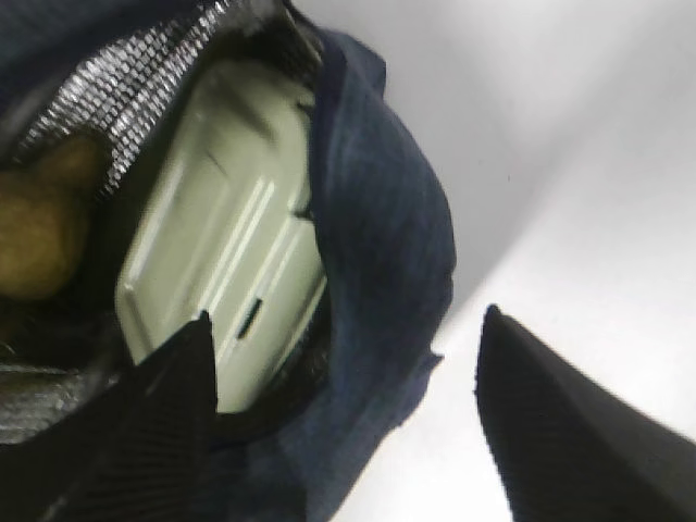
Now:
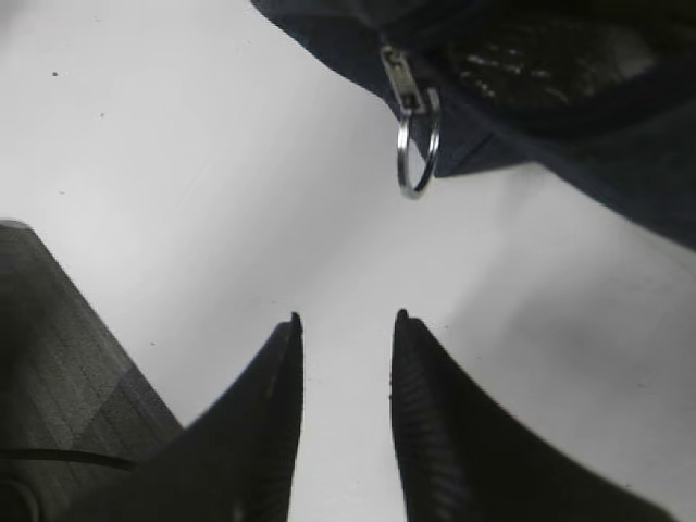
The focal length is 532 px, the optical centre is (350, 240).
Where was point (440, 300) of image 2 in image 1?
out of view
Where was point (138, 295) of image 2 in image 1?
out of view
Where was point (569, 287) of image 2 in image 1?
out of view
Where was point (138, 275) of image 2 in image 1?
out of view
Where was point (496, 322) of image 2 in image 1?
out of view
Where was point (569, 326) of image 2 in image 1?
out of view
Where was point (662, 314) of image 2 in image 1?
out of view
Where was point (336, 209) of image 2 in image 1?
out of view
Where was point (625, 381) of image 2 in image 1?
out of view
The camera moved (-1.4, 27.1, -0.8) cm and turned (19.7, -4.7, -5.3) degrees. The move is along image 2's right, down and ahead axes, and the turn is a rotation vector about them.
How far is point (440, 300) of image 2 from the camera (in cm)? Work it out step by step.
Same point in image 1: out of view, so can't triangulate
Depth: about 22.4 cm
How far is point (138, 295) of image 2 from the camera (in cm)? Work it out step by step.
Same point in image 1: out of view, so can't triangulate
Depth: about 26.5 cm
